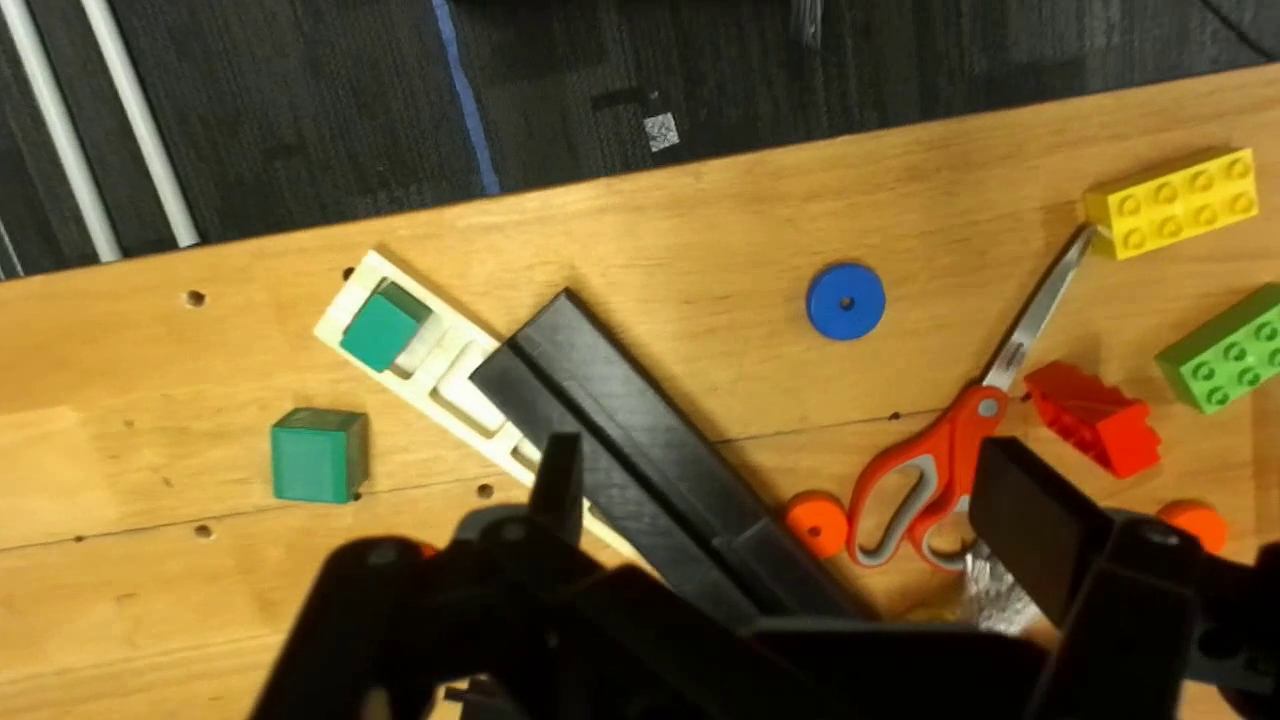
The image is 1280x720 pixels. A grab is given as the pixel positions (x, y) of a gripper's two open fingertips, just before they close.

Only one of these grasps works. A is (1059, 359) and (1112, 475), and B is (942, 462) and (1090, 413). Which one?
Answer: A

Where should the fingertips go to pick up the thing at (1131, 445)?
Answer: [[1044, 437], [1139, 395]]

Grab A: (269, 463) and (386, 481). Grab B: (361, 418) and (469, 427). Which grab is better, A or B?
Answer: A

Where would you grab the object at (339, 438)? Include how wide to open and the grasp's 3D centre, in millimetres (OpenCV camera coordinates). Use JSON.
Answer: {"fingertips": [[254, 457], [402, 466]], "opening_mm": 79, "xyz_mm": [-168, 53, 392]}

